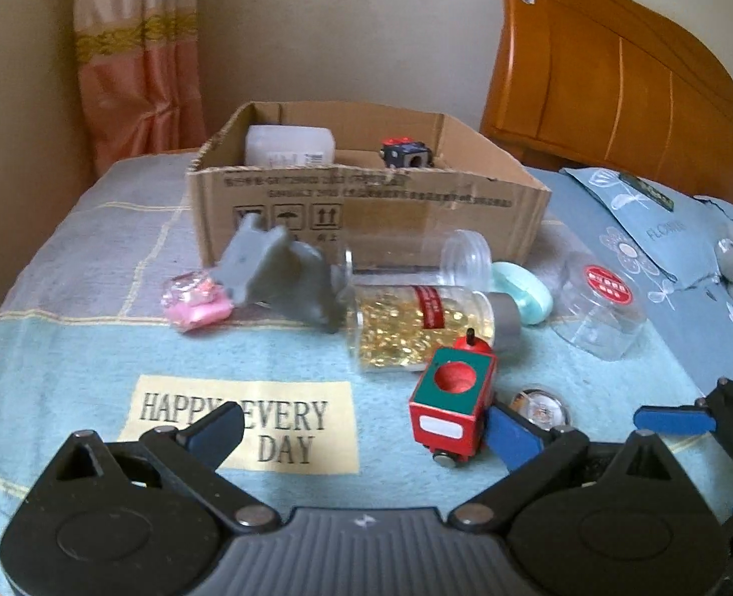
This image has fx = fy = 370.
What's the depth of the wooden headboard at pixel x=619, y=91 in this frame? It's roughly 72.5 centimetres from the lens.
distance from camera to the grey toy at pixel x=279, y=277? Approximately 18.0 centimetres.
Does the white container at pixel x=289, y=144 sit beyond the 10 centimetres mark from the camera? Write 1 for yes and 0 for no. 1
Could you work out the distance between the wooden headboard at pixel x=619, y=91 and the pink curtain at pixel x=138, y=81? Straight line: 112.0 centimetres.
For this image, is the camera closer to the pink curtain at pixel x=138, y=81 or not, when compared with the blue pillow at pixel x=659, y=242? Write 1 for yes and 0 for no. 1
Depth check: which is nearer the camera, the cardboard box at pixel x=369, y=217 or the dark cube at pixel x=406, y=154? Looks like the cardboard box.
